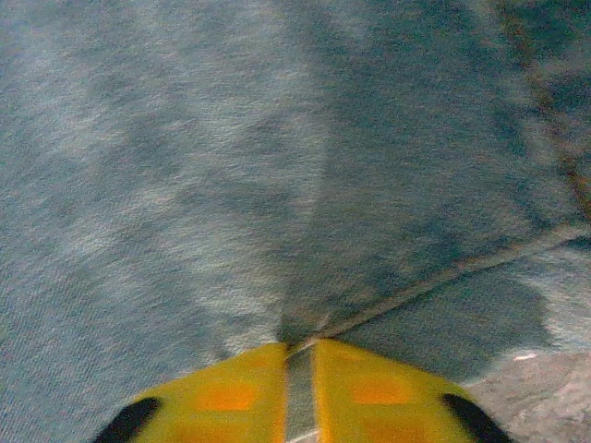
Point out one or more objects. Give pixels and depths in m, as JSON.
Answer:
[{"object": "trousers", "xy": [185, 185], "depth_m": 0.092}]

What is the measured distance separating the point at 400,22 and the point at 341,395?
7.3cm

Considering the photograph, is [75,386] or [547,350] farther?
[75,386]

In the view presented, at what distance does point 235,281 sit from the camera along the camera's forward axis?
93 mm

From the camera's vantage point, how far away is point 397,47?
74 mm

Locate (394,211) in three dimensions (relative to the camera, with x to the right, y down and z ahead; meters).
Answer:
(0.022, -0.002, 0.083)

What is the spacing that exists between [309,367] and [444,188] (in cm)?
5.5

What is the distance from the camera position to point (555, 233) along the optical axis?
7.7 cm

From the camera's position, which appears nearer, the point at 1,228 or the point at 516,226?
the point at 516,226

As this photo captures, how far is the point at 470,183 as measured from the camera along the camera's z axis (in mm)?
78

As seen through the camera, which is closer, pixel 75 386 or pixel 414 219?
pixel 414 219

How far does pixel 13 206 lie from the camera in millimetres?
100

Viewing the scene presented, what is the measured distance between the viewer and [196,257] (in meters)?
0.10

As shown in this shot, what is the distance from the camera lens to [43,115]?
94 millimetres

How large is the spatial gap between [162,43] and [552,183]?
9.2 centimetres

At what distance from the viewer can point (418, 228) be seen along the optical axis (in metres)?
0.08

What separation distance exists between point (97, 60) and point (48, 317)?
7.5cm

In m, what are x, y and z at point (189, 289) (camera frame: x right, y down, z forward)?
(-0.028, 0.018, 0.096)
